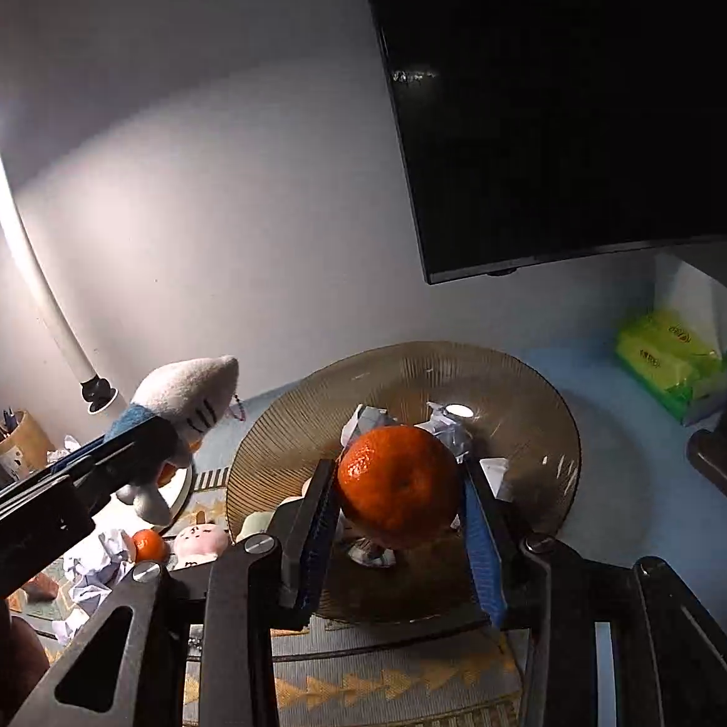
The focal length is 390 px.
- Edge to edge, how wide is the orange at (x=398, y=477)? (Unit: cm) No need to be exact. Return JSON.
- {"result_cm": 3}
